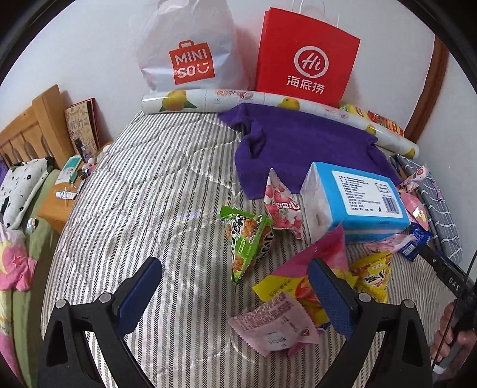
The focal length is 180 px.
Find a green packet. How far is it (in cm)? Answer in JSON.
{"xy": [247, 239], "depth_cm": 15.0}
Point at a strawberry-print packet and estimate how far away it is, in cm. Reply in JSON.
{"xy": [283, 209], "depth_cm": 18.1}
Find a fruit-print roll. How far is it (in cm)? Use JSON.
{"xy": [209, 100], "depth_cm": 33.6}
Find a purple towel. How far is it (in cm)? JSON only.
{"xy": [298, 143], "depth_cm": 32.4}
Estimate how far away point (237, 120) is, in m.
0.295
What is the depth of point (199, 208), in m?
0.224
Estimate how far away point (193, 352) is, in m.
0.127
